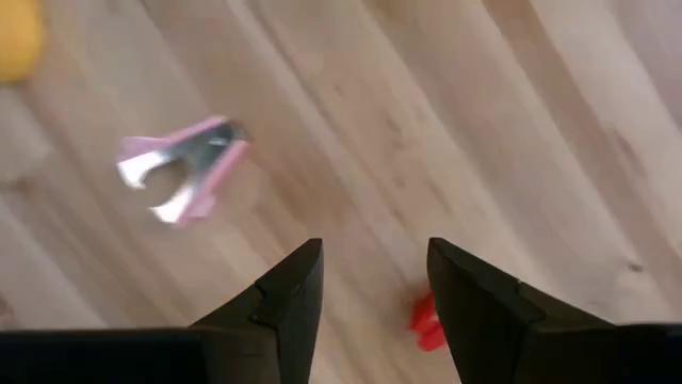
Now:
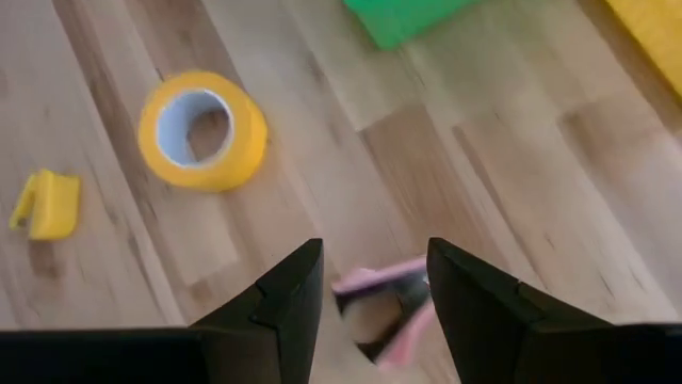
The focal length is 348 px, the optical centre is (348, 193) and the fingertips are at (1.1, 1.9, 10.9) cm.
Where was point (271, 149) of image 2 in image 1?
[48, 30]
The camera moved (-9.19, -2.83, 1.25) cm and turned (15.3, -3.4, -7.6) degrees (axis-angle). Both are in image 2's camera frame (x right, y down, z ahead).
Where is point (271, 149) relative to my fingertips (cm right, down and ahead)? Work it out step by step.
In image 1: (48, 30)
Lens distortion: small
With the camera's turn undone = (48, 30) rotated by (-15.3, 3.4, 7.6) degrees = (122, 106)
Parallax in x = 122 - 271 = -149 px
Pixels from centre = 122 - 348 = -226 px
Depth = (focal length × move right - pixels from centre × move ahead) / parallax = (348 × (-9.19) - (-226) × 1.25) / (-149) = (-3198.12 - (-282.5)) / (-149) = -2915.62 / (-149) = 19.6 cm
Right of the camera = (x - centre x) × depth / focal length = (271 - 348) × 19.6 / 348 = -4.3 cm
Down from the camera = (y - centre y) × depth / focal length = (149 - 193) × 19.6 / 348 = -2.5 cm
From the fingertips = (right, down, depth) - fingertips = (-4.3, -2.5, 19.6) - (1.1, 1.9, 10.9) = (-5.4, -4.4, 8.7) cm
Would the fingertips close on that exact spot? no
